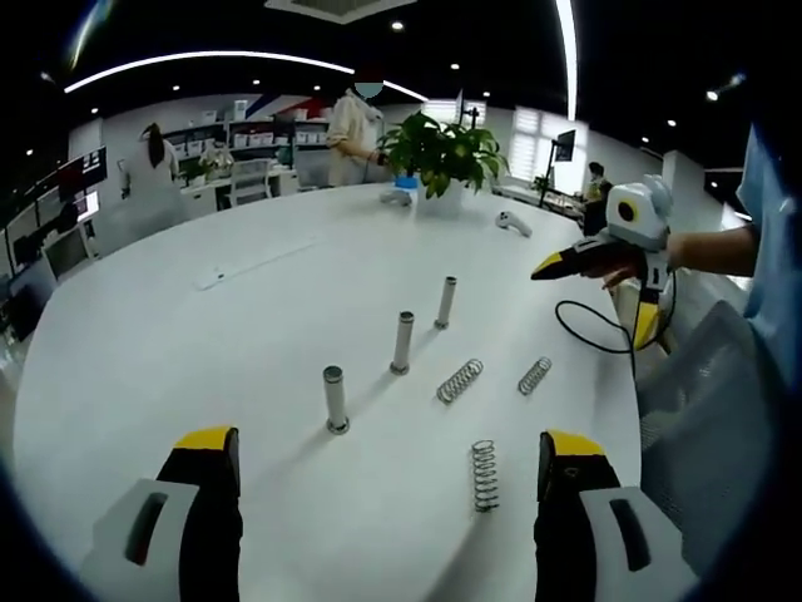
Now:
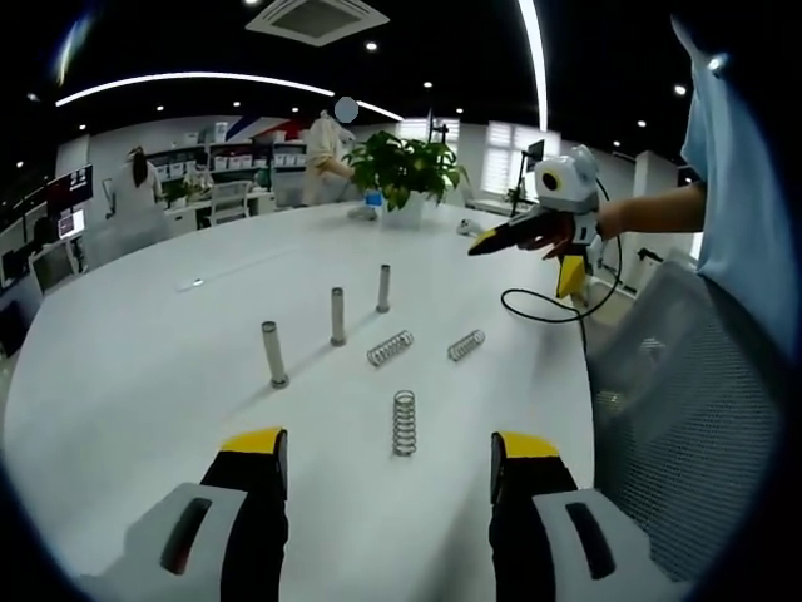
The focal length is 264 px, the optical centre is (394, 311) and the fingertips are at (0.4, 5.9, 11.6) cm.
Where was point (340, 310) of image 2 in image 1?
[407, 338]
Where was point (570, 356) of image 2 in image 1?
[624, 386]
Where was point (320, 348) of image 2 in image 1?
[379, 377]
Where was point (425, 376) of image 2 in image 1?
[497, 413]
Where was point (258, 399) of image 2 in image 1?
[313, 447]
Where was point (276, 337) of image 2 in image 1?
[341, 388]
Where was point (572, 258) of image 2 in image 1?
[647, 307]
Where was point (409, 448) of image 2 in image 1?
[489, 502]
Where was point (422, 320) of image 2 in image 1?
[484, 339]
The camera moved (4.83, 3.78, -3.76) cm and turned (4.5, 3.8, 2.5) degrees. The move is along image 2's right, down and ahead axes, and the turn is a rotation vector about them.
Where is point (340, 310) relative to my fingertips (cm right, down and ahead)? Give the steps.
Match in image 1: (407, 338)
Lens distortion: small
Corrected for the turn = (407, 338) rotated by (-4.5, -3.8, -2.5) degrees = (391, 359)
Shift in x = 391 - 340 = 51 px
Pixels from centre = 391 - 394 = -3 px
Depth = (focal length * move right - pixels from centre * move ahead) / shift = (264 * 4.83 - (-3) * (-3.76)) / 51 = (1275.12 - 11.28) / 51 = 1263.84 / 51 = 24.8 cm
Right of the camera = (x - centre x) * depth / focal length = (340 - 394) * 24.8 / 264 = -5.1 cm
Down from the camera = (y - centre y) * depth / focal length = (310 - 311) * 24.8 / 264 = -0.1 cm
From the fingertips = (right, down, depth) - fingertips = (-5.1, -0.1, 24.8) - (0.4, 5.9, 11.6) = (-5.5, -6.0, 13.2) cm
Between the fingers? no
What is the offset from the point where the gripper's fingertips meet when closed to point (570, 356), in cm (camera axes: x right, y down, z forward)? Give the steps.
Match in image 1: (624, 386)
Lens distortion: too large to triangulate
Depth ~ 26.5 cm
Right of the camera ~ 21.4 cm
Down from the camera ~ 5.5 cm
From the fingertips = (right, down, depth) - fingertips = (21.4, 5.5, 26.5) - (0.4, 5.9, 11.6) = (21.0, -0.4, 14.9) cm
Between the fingers? no
